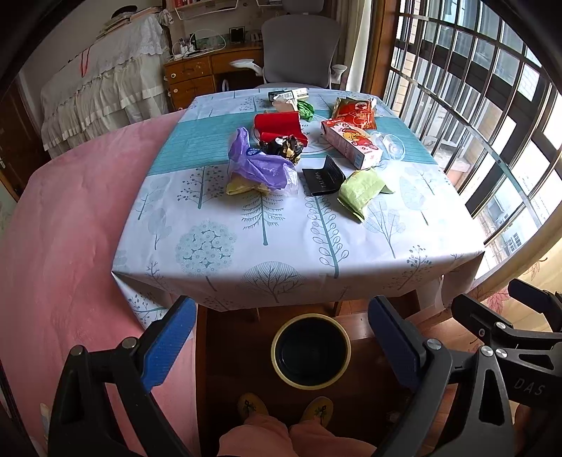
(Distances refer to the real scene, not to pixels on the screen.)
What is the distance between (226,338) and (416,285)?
2.441 ft

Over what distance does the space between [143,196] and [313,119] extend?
42.1 cm

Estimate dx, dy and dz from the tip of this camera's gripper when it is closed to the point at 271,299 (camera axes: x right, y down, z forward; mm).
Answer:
(-13, 62, 201)

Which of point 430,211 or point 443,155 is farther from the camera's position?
point 443,155

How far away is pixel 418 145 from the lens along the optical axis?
0.442m

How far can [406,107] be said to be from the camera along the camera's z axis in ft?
2.817

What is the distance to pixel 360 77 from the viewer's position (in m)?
0.964

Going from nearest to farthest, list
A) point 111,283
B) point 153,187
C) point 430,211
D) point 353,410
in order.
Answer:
point 430,211 < point 153,187 < point 111,283 < point 353,410

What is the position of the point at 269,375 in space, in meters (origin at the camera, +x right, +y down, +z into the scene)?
(-0.040, 0.546, 0.735)

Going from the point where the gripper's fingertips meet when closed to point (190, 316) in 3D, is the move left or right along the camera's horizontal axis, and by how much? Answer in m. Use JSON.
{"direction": "left", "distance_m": 0.047}

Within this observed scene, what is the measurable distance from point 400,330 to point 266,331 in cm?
84.0

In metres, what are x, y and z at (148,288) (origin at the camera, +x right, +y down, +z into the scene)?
(-0.248, 0.096, 0.345)

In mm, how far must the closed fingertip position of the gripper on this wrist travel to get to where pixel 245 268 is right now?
145

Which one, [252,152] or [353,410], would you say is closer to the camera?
[252,152]

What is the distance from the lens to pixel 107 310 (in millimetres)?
358

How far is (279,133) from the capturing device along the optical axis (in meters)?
0.397

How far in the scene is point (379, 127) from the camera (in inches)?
18.73

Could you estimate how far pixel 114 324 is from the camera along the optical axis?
0.342 meters

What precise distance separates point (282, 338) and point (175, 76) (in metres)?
1.685

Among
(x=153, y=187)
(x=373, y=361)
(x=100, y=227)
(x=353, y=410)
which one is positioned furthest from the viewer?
(x=373, y=361)

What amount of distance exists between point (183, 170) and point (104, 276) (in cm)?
34.0

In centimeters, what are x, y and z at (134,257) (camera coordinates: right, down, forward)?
(-22.2, 2.9, 27.7)

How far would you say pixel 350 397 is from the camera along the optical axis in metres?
0.669

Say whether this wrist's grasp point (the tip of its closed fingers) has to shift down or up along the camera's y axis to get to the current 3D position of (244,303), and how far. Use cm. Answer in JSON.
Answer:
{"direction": "down", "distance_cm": 7.4}

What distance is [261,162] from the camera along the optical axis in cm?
28.2

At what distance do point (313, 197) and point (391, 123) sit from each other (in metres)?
0.409

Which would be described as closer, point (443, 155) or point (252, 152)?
point (252, 152)
